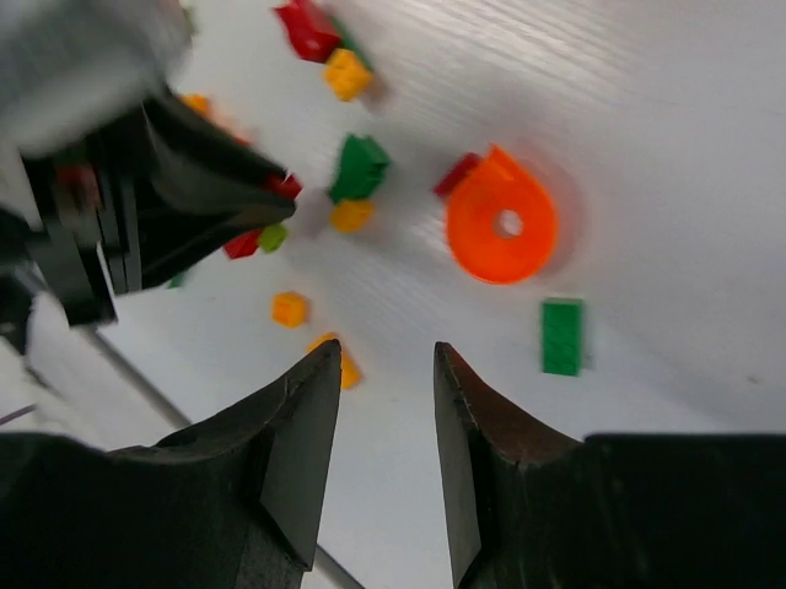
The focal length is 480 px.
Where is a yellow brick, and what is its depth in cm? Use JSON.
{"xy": [348, 76], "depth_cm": 21.2}
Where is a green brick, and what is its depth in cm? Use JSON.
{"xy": [560, 315], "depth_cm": 20.1}
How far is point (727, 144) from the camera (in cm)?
16.7
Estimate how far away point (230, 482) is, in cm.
5.9
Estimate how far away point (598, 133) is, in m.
0.186
